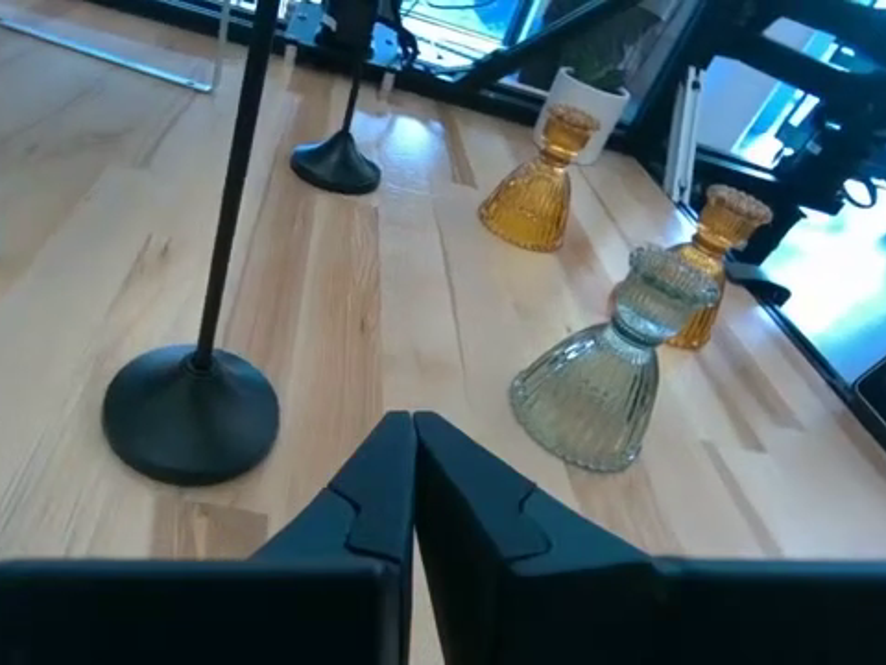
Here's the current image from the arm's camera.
the black stem at (251, 56) from fingertips, gripper axes: Left: 4.0 centimeters / up: 7.3 centimeters / forward: 8.5 centimeters.
forward reach from fingertips to the stand at (191, 407): 11.2 centimeters.
lateral move to align with the stand at (191, 407): Left: 7.6 centimeters.
